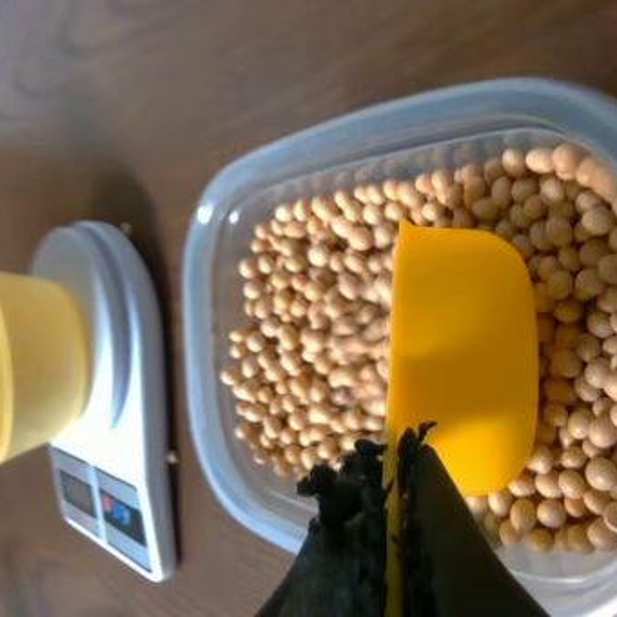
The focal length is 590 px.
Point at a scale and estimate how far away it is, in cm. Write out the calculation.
Pixel: (111, 454)
Endpoints: (88, 221), (122, 561)
Apparent span = √((122 - 88)² + (561 - 221)²) = 342 px
True span ≈ 22.0 cm
Depth = focal length · true span / apparent span = 590 · 22.0 / 342 = 38.0 cm
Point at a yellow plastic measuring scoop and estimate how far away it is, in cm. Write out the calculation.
Pixel: (19, 329)
Endpoints: (16, 274), (24, 450)
Apparent span = √((24 - 16)² + (450 - 274)²) = 176 px
True span ≈ 10.0 cm
Depth = focal length · true span / apparent span = 590 · 10.0 / 176 = 33.5 cm
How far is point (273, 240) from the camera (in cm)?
20.1
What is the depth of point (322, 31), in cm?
26.2
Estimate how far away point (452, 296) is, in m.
0.118
